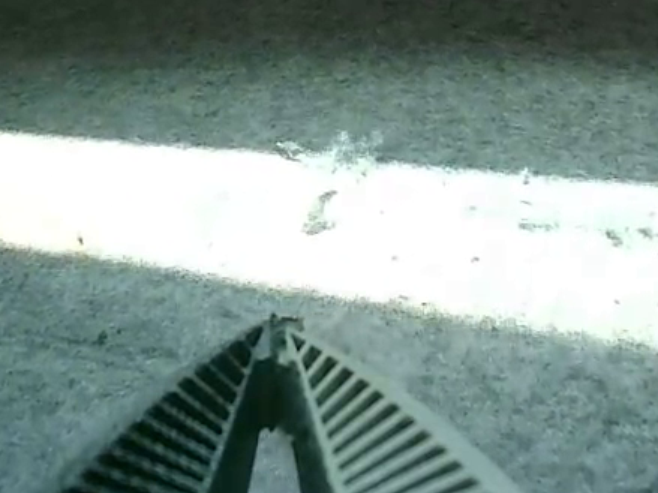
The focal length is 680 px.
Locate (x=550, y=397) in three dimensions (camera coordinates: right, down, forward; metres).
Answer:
(0.073, 0.050, 0.225)

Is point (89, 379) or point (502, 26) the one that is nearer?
point (89, 379)

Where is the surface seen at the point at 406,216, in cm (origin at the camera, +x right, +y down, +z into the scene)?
(3.2, -1.3, 28.1)

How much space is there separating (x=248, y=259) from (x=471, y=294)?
8.8 centimetres

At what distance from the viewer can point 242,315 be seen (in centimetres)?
25.2

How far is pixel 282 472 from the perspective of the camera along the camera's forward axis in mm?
212

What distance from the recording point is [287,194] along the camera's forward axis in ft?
0.965

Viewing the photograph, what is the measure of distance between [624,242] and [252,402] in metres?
0.201

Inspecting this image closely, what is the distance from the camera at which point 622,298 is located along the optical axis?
249mm

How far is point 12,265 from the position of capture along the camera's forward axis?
27.4cm

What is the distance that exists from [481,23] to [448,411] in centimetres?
23.9

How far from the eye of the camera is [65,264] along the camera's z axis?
0.273 m

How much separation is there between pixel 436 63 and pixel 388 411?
282 mm

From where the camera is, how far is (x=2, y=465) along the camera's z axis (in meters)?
0.218

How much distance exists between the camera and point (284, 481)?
210 millimetres

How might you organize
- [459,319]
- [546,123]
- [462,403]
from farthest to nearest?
[546,123], [459,319], [462,403]

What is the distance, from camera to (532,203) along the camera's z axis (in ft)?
0.929

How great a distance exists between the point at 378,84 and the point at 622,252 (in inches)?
5.76

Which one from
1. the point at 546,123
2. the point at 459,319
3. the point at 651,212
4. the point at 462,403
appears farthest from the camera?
the point at 546,123

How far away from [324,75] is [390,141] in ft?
0.208

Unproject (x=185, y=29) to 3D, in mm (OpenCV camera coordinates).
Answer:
(-84, -126, 389)

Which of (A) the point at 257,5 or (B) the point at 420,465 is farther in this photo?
(A) the point at 257,5

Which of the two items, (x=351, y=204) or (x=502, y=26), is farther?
(x=502, y=26)
